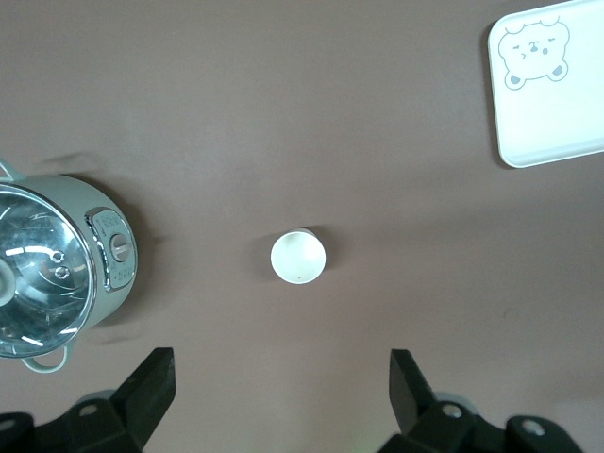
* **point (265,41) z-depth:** 54.5 centimetres
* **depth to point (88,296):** 49.3 centimetres
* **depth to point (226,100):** 56.2 centimetres
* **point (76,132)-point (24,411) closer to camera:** point (76,132)
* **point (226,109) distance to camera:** 56.4 centimetres
